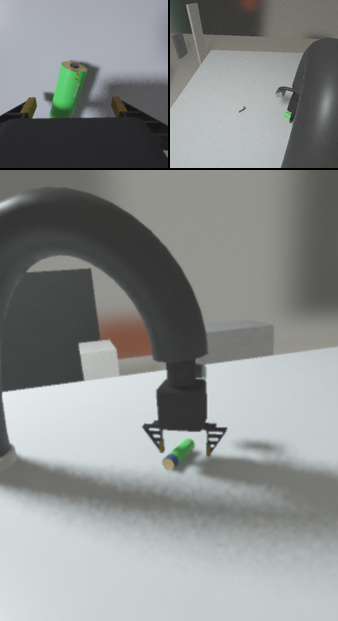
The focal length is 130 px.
> Is the spot at (11,103) or the battery at (67,89) the nearer one? Use a full sentence.
For the spot at (11,103) versus the battery at (67,89), closer to the camera is the battery at (67,89).
> What distance is the spot at (97,32) from the camera at? Use a full sentence.
The distance between the lens and the spot at (97,32) is 101mm.
> What's the camera's distance to the spot at (40,84)? Use a full sentence.
The spot at (40,84) appears at a camera distance of 118mm.
> Could you estimate how far the spot at (118,67) is from the camera? Use a full sentence.
The depth at the spot at (118,67) is 115mm.
> What's the depth to the spot at (37,100)? Use a full sentence.
The image puts the spot at (37,100) at a depth of 126mm.
> i need the depth for the spot at (77,115)
Use a full sentence.
The range from the camera to the spot at (77,115) is 137mm.
> depth of the spot at (96,22)
Use a full sentence.
The depth of the spot at (96,22) is 97mm.
